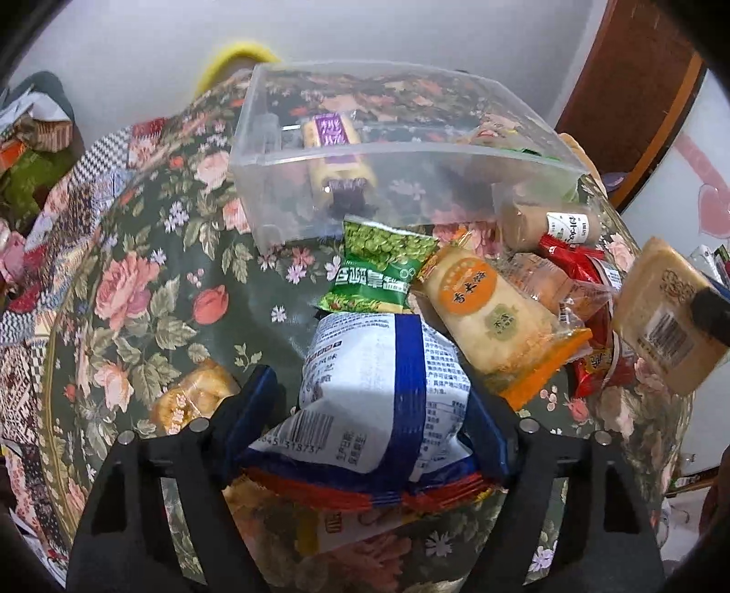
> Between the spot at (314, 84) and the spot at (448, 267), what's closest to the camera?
spot at (448, 267)
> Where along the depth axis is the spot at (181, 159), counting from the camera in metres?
0.203
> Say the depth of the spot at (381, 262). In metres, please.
0.150
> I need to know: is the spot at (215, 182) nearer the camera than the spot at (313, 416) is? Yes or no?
No
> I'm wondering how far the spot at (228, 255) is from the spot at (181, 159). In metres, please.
0.137
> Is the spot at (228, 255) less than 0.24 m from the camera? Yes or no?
Yes
